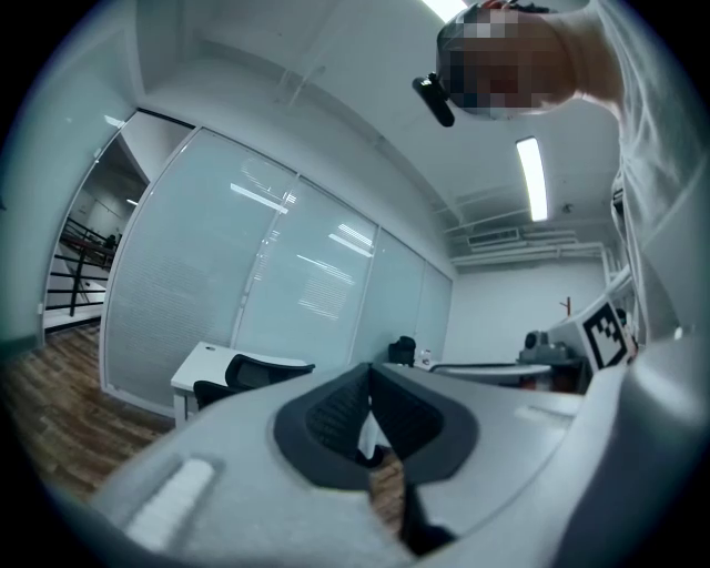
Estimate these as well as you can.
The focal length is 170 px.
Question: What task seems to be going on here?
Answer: Unclear; perhaps setting up or handling the gripper.

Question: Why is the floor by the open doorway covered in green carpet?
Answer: It isn't green carpet; the floor there is brown and wood-patterned.

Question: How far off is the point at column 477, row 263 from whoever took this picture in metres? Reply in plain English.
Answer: The point at column 477, row 263 sits about 3.08 m away.

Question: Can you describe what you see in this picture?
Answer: A fisheye view of a white office with frosted glass partitions, desks and black chairs, with dark gripper jaws in the foreground and a person with a blurred face leaning in at the upper right.

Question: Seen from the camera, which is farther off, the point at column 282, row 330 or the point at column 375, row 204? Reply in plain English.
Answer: It would be the point at column 375, row 204.

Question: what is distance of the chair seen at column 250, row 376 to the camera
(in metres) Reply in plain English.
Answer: Roughly 0.49 m.

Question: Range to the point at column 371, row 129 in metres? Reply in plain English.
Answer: About 1.95 m.

